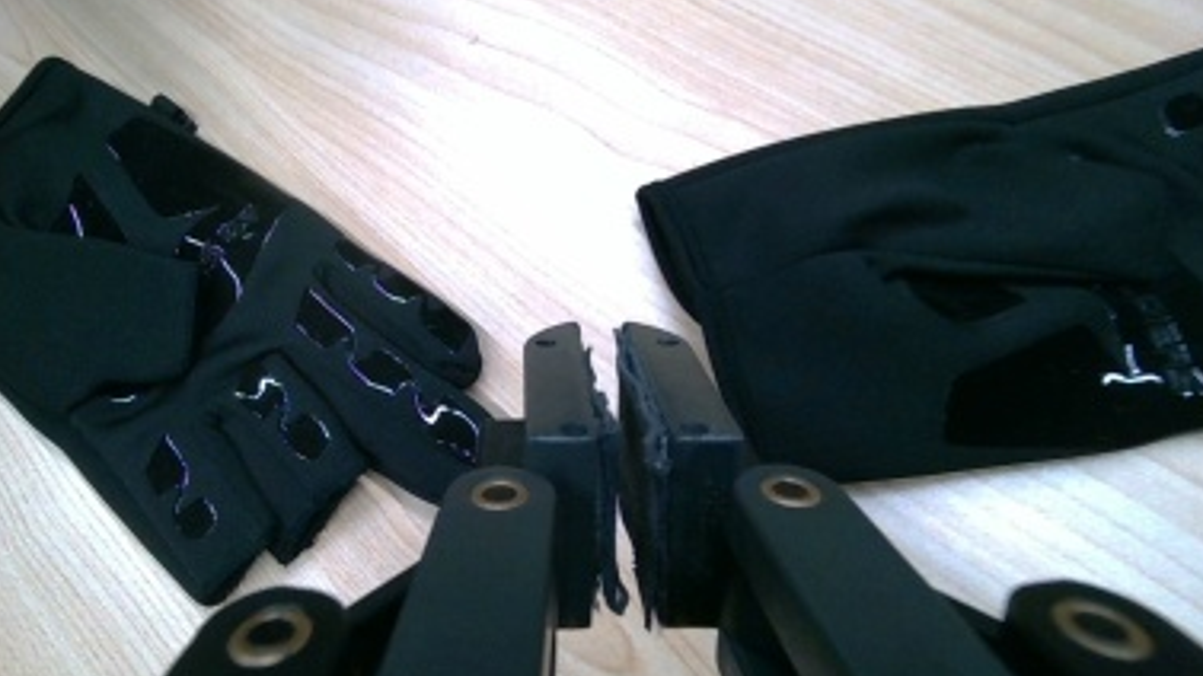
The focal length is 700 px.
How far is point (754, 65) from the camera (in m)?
0.224
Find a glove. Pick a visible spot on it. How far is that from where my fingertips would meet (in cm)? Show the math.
Where the fingertips would meet: pixel (596, 371), depth: about 11.2 cm
Glove: pixel (234, 365), depth: about 18.5 cm
Forward = object depth - fingertip depth = 18.5 - 11.2 = 7.3 cm
Right of the fingertips: about -9.1 cm
Down from the fingertips: about 0.3 cm
Total distance = sqrt(forward^2 + right^2 + down^2) = sqrt(7.3^2 + (-9.1)^2 + 0.3^2) = 11.7 cm
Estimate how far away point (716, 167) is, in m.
0.202
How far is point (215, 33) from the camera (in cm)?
25.8
